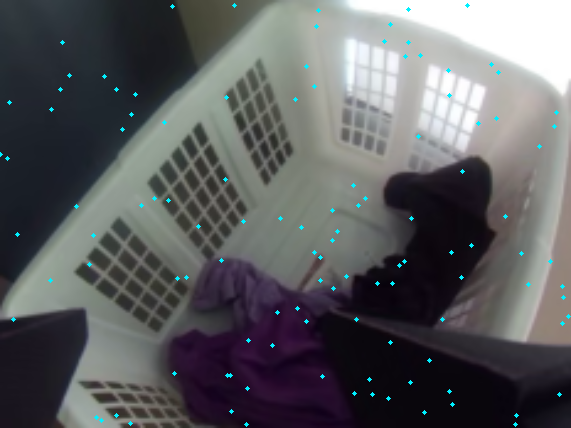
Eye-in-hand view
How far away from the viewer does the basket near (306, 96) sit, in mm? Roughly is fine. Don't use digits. Six hundred one millimetres
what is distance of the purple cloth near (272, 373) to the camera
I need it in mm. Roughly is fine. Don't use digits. Four hundred thirty-five millimetres
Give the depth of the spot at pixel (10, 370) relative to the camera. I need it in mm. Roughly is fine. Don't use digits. Sixty millimetres
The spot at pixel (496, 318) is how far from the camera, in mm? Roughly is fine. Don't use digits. Two hundred ninety-one millimetres
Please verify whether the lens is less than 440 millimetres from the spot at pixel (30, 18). No
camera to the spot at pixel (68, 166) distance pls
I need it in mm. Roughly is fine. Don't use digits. Nine hundred eleven millimetres
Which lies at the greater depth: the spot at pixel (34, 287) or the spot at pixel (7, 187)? The spot at pixel (7, 187)
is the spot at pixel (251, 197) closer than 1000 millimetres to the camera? Yes
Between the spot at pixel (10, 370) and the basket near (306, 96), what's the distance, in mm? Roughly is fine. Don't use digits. Five hundred eighty-seven millimetres
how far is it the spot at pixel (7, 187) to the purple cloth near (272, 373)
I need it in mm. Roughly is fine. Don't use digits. Seven hundred fifty-eight millimetres
